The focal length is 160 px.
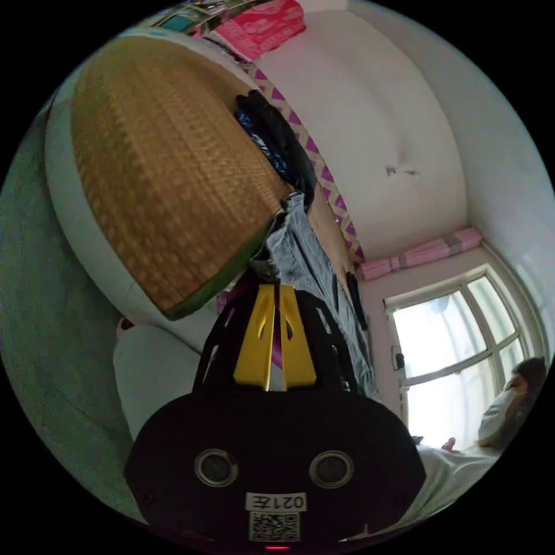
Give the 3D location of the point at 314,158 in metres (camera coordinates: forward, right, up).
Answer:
(1.725, 0.431, 1.588)

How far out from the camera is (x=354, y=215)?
2183 millimetres

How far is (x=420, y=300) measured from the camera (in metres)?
1.86

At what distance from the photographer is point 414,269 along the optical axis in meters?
2.06

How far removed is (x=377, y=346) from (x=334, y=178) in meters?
2.25

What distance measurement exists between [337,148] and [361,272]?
6.317 ft

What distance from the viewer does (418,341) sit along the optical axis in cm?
161.1

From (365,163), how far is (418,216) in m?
1.17

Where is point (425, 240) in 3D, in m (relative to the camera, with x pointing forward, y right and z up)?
(2.072, 2.442, 0.695)

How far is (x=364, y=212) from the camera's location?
211.7 cm

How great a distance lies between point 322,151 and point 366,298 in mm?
2143

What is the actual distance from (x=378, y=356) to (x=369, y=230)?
5.983 feet

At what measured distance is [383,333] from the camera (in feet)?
5.91

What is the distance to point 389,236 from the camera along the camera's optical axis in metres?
2.23

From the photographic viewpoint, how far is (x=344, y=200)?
206.0 cm

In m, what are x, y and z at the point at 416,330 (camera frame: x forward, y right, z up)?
(1.702, 1.835, -0.666)

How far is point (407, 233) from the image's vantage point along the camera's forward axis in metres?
2.11

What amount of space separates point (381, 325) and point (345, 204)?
1.75 m
